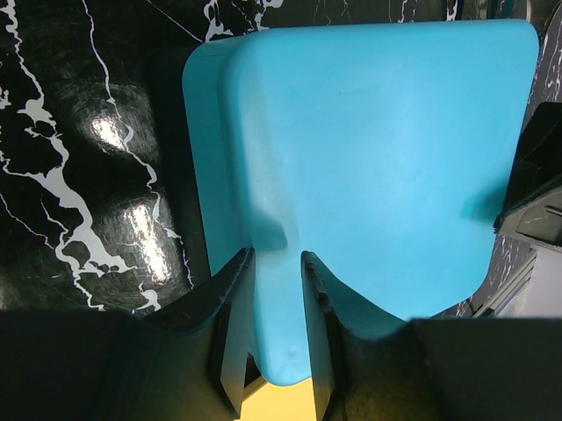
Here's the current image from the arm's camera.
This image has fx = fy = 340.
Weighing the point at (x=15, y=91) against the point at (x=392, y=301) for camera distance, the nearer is the point at (x=15, y=91).
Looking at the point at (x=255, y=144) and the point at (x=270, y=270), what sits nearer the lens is the point at (x=255, y=144).
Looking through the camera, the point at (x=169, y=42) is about 160 millimeters away.
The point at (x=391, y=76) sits 154 millimeters from the camera.
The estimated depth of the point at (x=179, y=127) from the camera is 175 millimeters.
